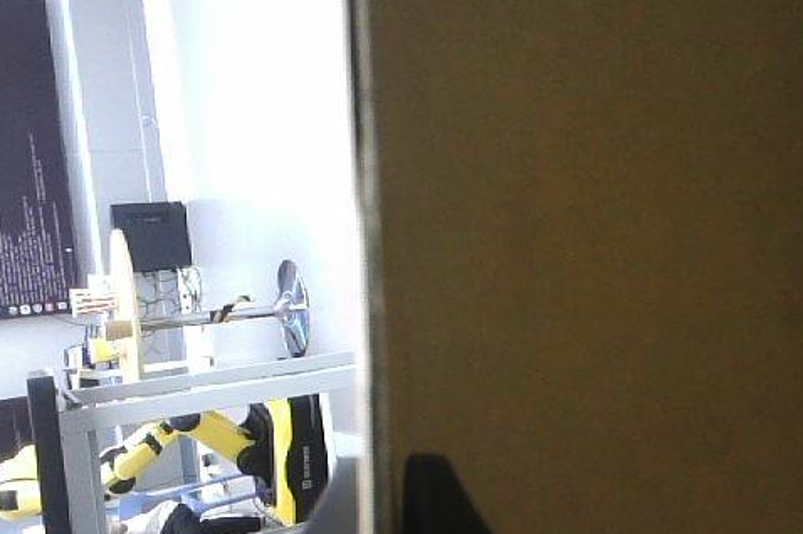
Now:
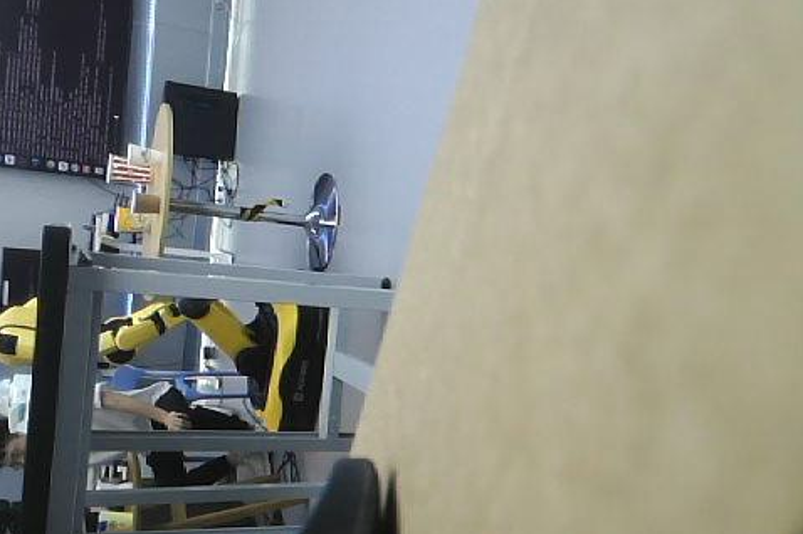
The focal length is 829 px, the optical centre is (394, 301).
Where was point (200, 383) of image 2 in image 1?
[206, 493]
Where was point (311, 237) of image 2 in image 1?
[285, 324]
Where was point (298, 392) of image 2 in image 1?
[305, 479]
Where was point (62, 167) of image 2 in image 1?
[25, 310]
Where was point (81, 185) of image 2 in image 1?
[47, 324]
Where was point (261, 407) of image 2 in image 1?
[272, 503]
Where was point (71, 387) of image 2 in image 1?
[84, 528]
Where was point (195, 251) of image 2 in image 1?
[173, 362]
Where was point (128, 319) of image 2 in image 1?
[122, 447]
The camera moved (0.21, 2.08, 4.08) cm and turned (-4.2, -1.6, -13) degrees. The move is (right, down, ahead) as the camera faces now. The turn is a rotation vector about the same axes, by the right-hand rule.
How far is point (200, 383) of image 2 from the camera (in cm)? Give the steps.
Same point in image 1: (206, 493)
Lens distortion: small
Corrected for the turn = (206, 493) rotated by (4.2, 1.6, 13) degrees = (201, 386)
Shift in y = 386 - 383 = 3 px, too small to triangulate
Depth ≈ 467.6 cm
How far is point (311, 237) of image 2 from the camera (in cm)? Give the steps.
Same point in image 1: (285, 324)
Lens distortion: small
Corrected for the turn = (285, 324) rotated by (4.2, 1.6, 13) degrees = (313, 241)
Shift in y = 241 - 237 = 4 px, too small to triangulate
Depth ≈ 385.8 cm
